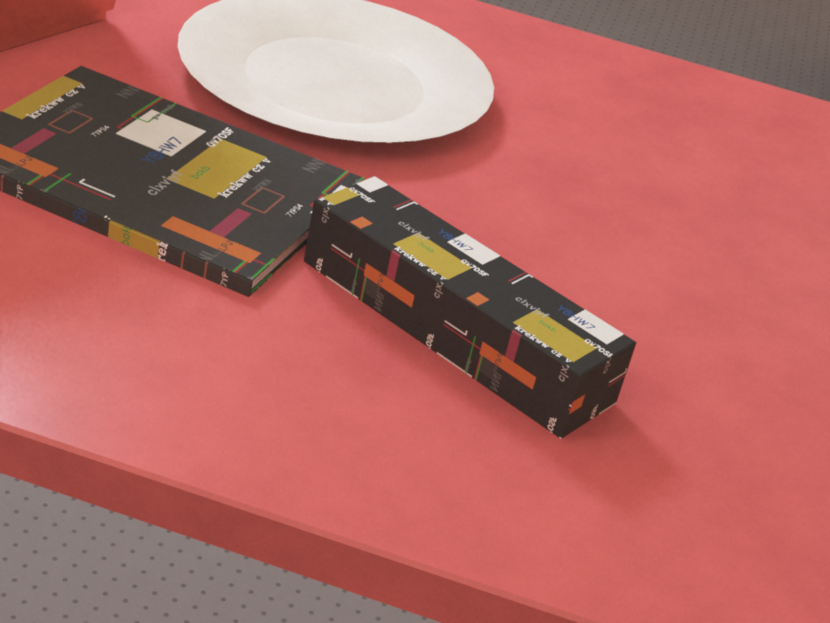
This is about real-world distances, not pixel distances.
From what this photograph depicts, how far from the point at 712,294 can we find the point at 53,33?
44.9 cm

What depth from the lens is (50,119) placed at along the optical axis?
2.833 feet

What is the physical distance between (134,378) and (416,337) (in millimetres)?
149

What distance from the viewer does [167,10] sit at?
103.1 centimetres

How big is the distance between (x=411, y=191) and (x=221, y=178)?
11.7 centimetres

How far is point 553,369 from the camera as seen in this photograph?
2.347 ft

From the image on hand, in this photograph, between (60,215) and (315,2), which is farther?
(315,2)

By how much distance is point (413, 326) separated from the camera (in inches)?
30.32

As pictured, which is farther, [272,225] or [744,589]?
[272,225]

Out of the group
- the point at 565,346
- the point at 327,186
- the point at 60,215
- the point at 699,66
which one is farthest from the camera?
the point at 699,66

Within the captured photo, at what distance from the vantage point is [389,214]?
790 millimetres

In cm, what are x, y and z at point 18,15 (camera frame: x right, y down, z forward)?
(-24.4, -18.2, 92.7)

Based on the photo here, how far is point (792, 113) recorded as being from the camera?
3.553ft

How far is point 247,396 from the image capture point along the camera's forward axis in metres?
0.711

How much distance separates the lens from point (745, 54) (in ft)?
10.789

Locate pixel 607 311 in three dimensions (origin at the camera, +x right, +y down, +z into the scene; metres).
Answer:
(0.106, 0.000, 0.827)

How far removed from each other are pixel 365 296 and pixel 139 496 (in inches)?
7.09
